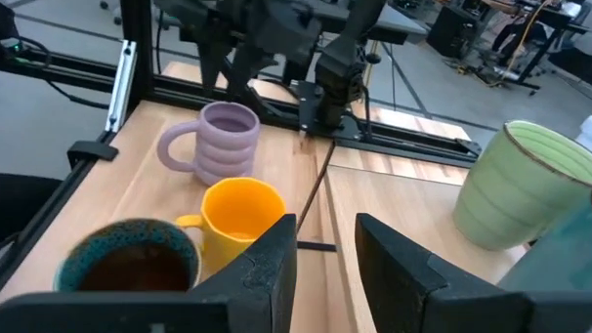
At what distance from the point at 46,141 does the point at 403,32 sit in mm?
1643

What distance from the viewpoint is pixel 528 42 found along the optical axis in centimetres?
374.3

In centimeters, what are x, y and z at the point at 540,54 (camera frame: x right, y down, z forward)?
(286.7, -131.6, 366.7)

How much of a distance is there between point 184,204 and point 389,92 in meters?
2.83

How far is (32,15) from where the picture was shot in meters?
2.46

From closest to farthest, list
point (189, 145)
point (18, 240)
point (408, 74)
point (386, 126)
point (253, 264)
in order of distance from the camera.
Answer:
point (253, 264) → point (18, 240) → point (189, 145) → point (386, 126) → point (408, 74)

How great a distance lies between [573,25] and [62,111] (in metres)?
5.09

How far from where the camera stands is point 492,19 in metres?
3.98

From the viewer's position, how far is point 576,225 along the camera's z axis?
0.19m

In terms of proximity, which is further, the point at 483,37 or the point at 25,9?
the point at 483,37

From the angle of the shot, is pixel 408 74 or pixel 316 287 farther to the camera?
pixel 408 74

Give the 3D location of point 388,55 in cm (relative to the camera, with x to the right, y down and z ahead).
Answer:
(110.7, -133.4, 380.0)

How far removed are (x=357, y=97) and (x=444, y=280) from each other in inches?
22.40

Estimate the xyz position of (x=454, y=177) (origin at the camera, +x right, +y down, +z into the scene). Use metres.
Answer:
(0.331, 0.022, 0.656)

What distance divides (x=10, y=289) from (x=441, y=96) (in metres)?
3.51

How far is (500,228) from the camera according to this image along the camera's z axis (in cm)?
27.8

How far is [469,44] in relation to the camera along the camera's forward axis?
411.6 cm

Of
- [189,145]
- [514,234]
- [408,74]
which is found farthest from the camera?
[408,74]

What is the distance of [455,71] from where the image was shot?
4.02 meters

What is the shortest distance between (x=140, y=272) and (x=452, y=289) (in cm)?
30.2

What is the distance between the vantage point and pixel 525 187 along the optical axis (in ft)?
0.82

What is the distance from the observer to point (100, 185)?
0.42 m
